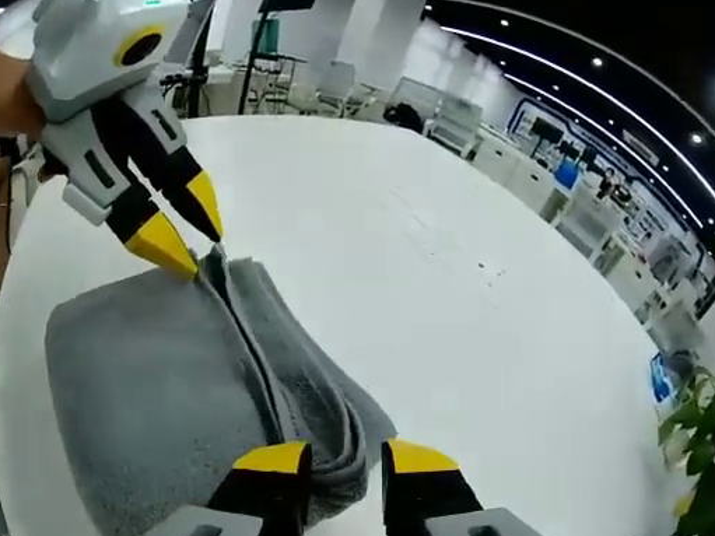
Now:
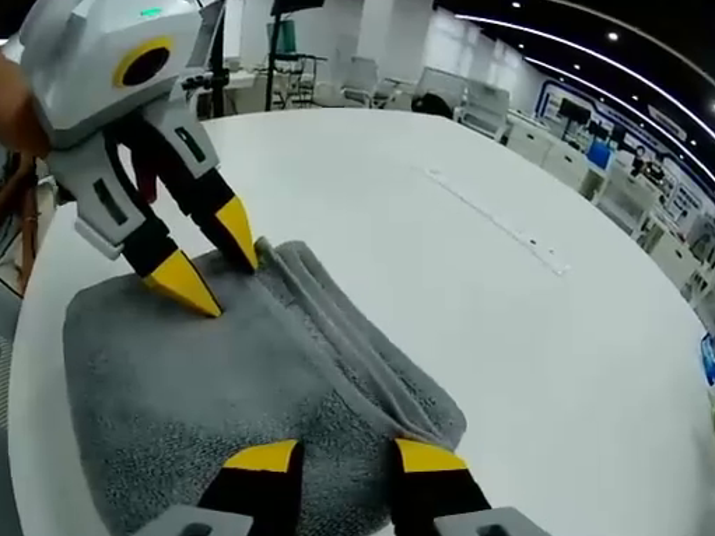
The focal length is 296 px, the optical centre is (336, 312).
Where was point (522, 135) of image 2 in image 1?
[491, 150]
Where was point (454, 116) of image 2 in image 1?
[423, 129]
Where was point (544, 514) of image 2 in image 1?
hidden
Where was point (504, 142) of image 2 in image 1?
[471, 157]
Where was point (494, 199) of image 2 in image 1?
[449, 219]
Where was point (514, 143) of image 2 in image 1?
[481, 159]
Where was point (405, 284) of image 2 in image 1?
[352, 302]
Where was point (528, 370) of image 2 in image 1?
[462, 383]
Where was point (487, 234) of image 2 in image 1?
[437, 255]
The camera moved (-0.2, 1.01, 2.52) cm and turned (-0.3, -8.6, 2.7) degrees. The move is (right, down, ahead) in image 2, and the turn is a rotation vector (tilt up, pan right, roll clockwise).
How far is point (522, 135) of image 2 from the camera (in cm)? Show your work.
Match in image 1: (491, 150)
Lens distortion: too large to triangulate
Depth by eye ≈ 186.0 cm
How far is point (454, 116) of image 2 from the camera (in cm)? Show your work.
Match in image 1: (423, 129)
Lens distortion: too large to triangulate
Depth by eye ≈ 199.0 cm
